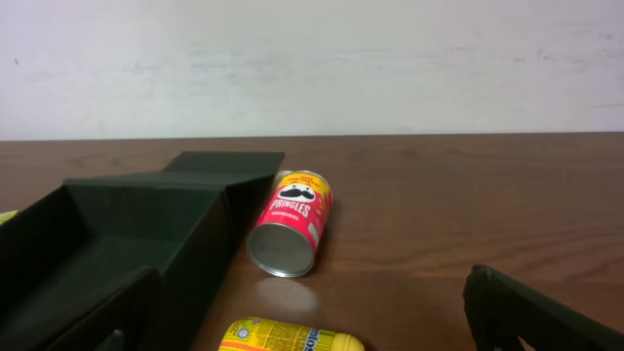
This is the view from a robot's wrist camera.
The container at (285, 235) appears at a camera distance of 29.3 cm.
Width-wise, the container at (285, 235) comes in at 6.1 cm.
